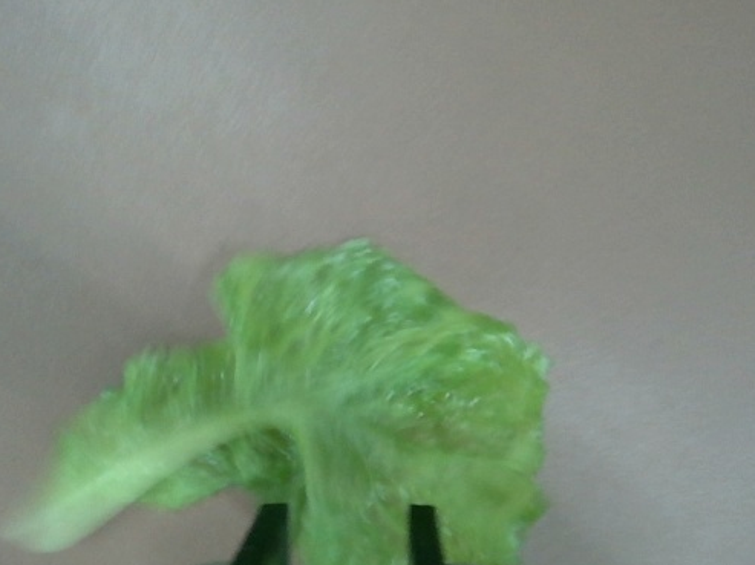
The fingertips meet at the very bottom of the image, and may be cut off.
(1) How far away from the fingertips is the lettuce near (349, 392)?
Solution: 49 mm in a straight line.
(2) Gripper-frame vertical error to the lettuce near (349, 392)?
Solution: Shift 43 mm up.
